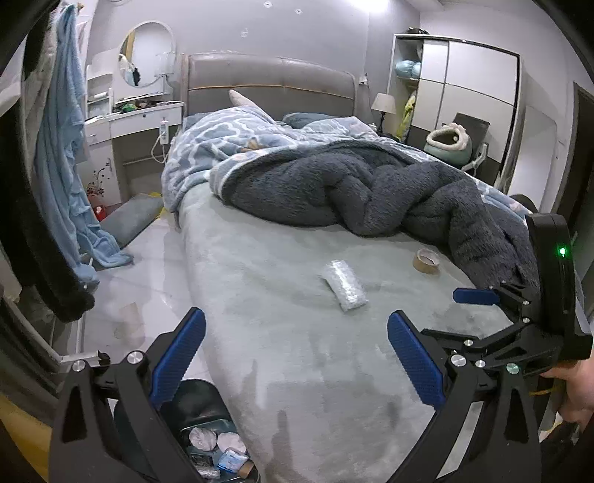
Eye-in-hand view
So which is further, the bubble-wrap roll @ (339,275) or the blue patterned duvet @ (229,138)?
blue patterned duvet
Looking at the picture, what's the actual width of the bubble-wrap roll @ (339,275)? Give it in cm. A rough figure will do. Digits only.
3
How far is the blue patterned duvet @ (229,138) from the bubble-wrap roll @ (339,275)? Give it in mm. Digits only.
573
